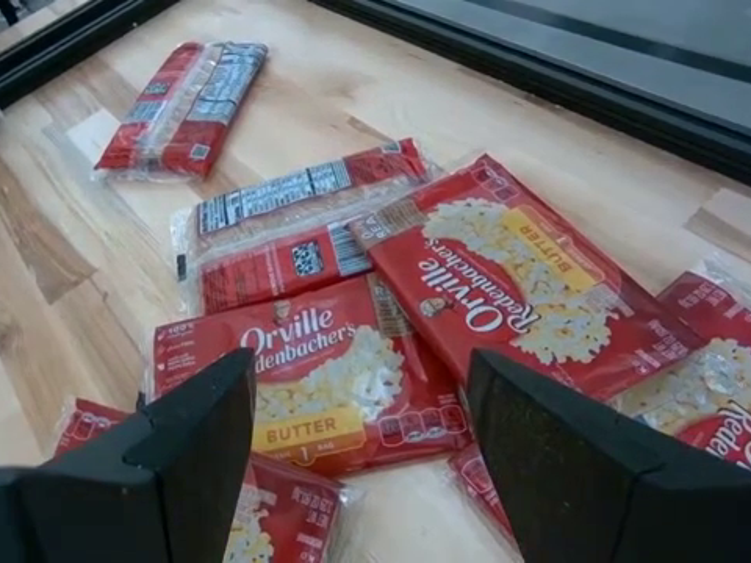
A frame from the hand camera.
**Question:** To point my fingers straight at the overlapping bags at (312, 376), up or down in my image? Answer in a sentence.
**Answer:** Shift down, then it points at the overlapping bags at (312, 376).

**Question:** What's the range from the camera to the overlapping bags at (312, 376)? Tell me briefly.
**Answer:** About 26.6 cm.

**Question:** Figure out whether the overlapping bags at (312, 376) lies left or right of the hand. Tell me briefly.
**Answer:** Easy: left.

